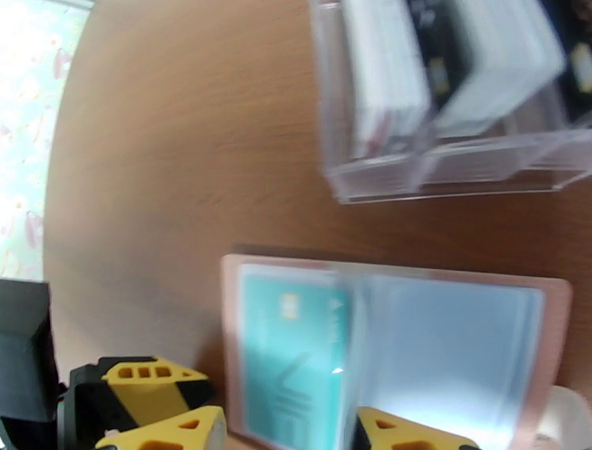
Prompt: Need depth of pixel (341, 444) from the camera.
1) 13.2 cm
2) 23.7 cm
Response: 1) 13.2 cm

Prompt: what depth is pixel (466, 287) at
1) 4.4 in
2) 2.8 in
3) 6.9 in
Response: 1) 4.4 in

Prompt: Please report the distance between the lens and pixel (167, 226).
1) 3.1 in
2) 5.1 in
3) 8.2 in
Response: 3) 8.2 in

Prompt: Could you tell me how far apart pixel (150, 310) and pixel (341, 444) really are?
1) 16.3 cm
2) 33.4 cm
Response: 1) 16.3 cm

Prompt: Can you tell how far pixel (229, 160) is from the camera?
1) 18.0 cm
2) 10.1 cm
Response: 1) 18.0 cm

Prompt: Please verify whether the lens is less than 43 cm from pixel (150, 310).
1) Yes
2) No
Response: 1) Yes

